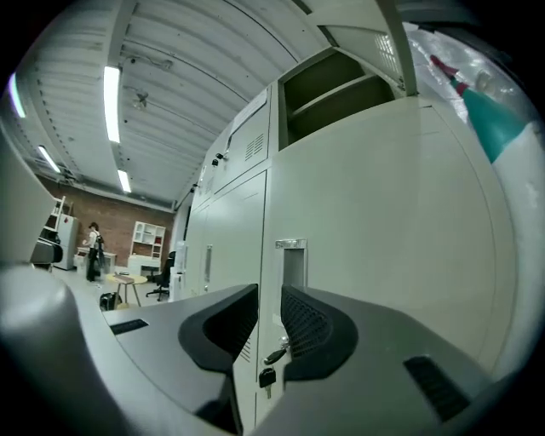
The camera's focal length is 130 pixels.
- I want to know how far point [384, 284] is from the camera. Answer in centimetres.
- Point [384, 284] sits about 9 cm away.
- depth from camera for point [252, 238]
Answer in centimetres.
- Maybe 23 cm.
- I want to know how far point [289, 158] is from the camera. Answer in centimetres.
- Maybe 21 cm.
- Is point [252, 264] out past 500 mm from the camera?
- No
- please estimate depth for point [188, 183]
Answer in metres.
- Roughly 3.02 m from the viewpoint.
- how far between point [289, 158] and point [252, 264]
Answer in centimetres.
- Estimated: 19 cm.
